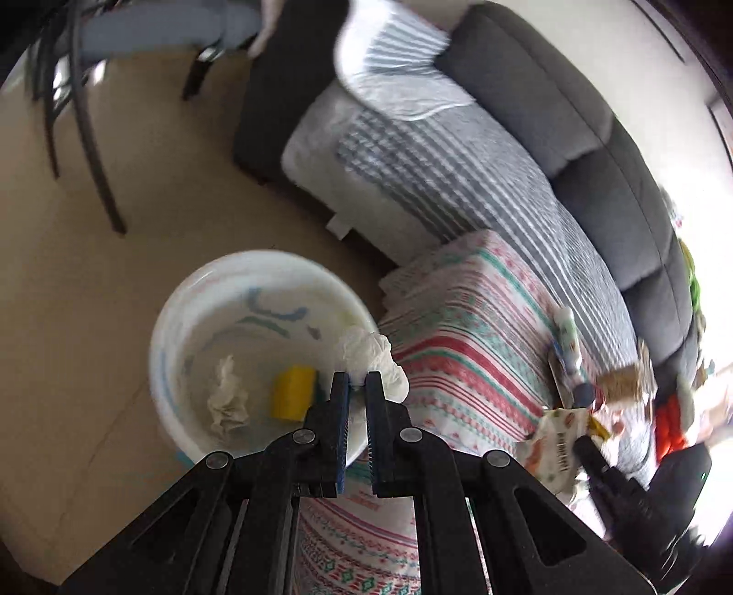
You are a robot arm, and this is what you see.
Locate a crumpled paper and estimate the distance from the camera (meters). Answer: (227, 405), 0.282 metres
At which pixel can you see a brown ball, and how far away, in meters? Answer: This image doesn't seem to have a brown ball in it.
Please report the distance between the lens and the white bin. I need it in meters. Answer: About 0.180 metres.
